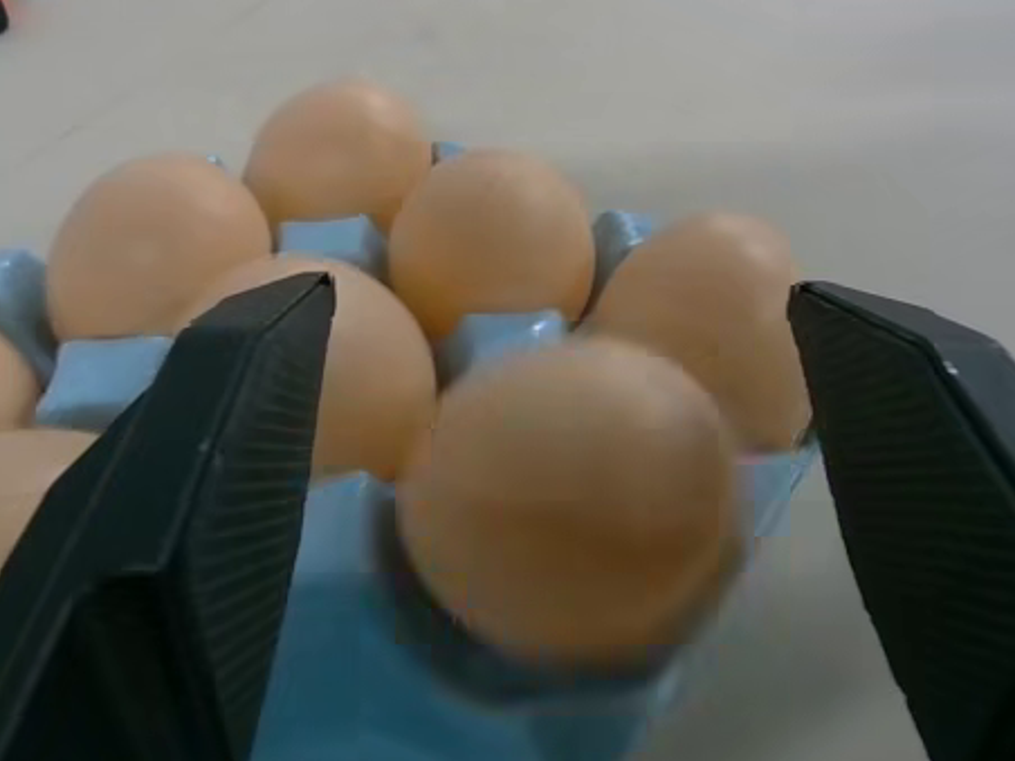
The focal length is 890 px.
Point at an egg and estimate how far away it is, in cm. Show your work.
Pixel: (167, 221)
Opposite edges: (50, 318), (231, 178)
Span in pixels = √((231 - 50)² + (318 - 178)²) = 229 px
True span ≈ 4.4 cm
Depth = focal length × true span / span in pixels = 890 × 4.4 / 229 = 17.1 cm
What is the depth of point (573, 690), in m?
0.105
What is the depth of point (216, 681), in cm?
6.3
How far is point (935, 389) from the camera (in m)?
0.071
